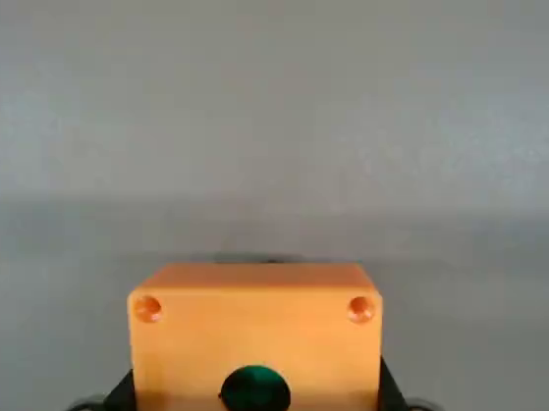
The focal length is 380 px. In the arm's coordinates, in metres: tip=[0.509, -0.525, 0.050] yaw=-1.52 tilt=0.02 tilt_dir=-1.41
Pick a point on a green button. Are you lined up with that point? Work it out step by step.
Green button: at (256, 393)
Going straight down, the gripper lands at: (265, 364)
Offset right in the image ~ -0.002 m
Offset up in the image ~ 0.006 m (measured parallel to the ground, though from here the point appears below the landing spot)
Image right, in the arm's axes = (cos(yaw), sin(yaw)) = (cos(-1.52), sin(-1.52)) = (0.051, -0.999)
Image up, in the arm's axes = (-sin(yaw), cos(yaw)) = (0.999, 0.051)
Move = offset right * image right + offset up * image up = -0.002 * (0.051, -0.999) + 0.006 * (0.999, 0.051) = (0.006, 0.002) m
New position = tip + move = (0.509, -0.525) + (0.006, 0.002) = (0.515, -0.523) m
Length of the move = sqrt(0.006**2 + 0.002**2) = 0.006 m
Lined up (within 0.02 m)? 0.006 < 0.02, so yes
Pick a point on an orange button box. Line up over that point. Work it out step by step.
Orange button box: at (254, 343)
Going straight down, the gripper lands at: (265, 364)
Offset right in the image ~ -0.002 m
Offset up in the image ~ 0.023 m
Image right, in the arm's axes = (cos(yaw), sin(yaw)) = (cos(-1.52), sin(-1.52)) = (0.051, -0.999)
Image up, in the arm's axes = (-sin(yaw), cos(yaw)) = (0.999, 0.051)
Move = offset right * image right + offset up * image up = -0.002 * (0.051, -0.999) + 0.023 * (0.999, 0.051) = (0.023, 0.003) m
New position = tip + move = (0.509, -0.525) + (0.023, 0.003) = (0.532, -0.522) m
Length of the move = sqrt(0.023**2 + 0.003**2) = 0.023 m
Lined up to begin with (within 0.02 m)? 0.023 >= 0.02, so no
